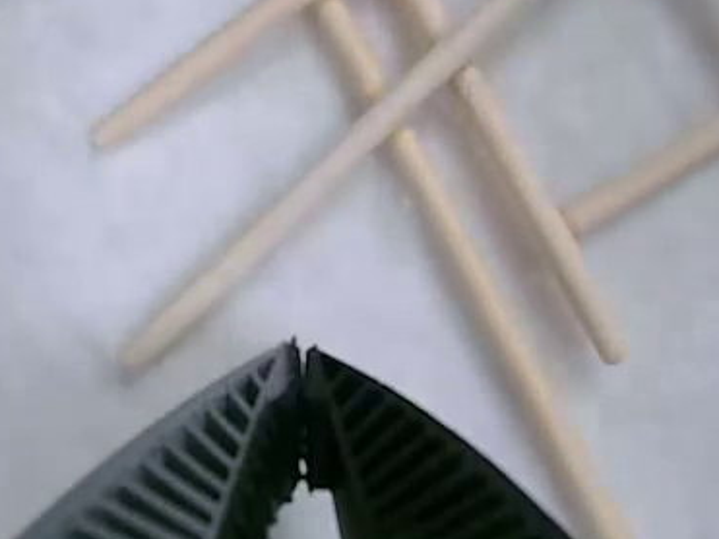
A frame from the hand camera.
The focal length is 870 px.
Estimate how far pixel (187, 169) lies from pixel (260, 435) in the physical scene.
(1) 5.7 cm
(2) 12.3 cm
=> 1
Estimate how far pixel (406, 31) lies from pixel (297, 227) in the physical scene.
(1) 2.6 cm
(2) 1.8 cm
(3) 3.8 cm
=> 3
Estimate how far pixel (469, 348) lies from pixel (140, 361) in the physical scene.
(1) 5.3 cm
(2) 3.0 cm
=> 1
